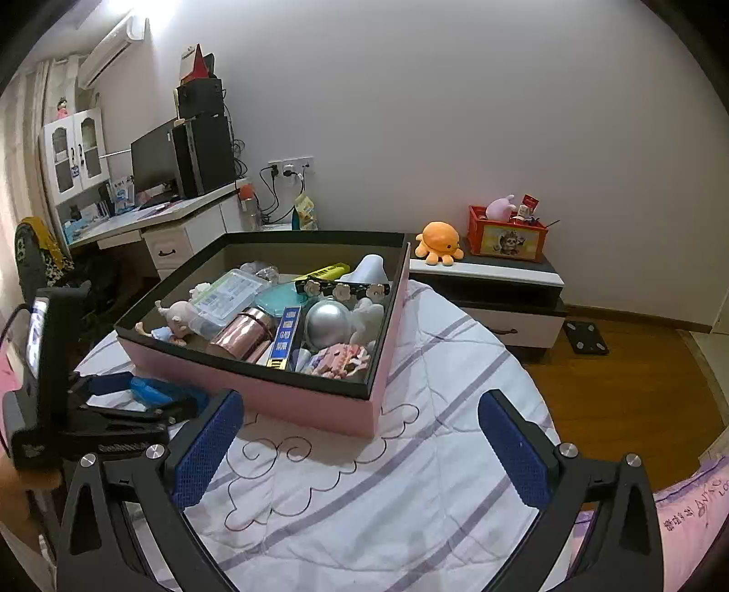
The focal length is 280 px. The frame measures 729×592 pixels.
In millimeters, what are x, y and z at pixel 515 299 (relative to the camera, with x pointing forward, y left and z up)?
(995, -622, 52)

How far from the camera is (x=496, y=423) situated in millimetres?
90

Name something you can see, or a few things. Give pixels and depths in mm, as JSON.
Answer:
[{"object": "desk", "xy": [151, 219], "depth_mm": 899}, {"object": "pink box", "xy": [283, 396], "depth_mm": 176}, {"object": "low cabinet", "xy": [492, 283], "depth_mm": 974}]

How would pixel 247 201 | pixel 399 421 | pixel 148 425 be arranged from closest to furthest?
pixel 148 425 < pixel 399 421 < pixel 247 201

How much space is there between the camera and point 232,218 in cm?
120.1

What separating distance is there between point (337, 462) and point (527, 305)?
104.9 cm

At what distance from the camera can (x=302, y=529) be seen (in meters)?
0.128

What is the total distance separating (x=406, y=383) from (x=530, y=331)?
1040 millimetres

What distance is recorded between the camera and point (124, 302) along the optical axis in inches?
64.26

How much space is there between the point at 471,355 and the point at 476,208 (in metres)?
1.127

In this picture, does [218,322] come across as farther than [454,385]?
Yes

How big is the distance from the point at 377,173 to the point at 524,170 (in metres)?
0.683

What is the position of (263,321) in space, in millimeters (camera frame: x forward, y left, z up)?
(229, 81, -7)

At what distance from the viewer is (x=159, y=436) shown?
0.416ft

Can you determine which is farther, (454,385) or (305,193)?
(305,193)

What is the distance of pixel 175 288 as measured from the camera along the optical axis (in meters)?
0.301

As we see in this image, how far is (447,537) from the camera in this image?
0.118 m

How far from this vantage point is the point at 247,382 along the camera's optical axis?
178 millimetres
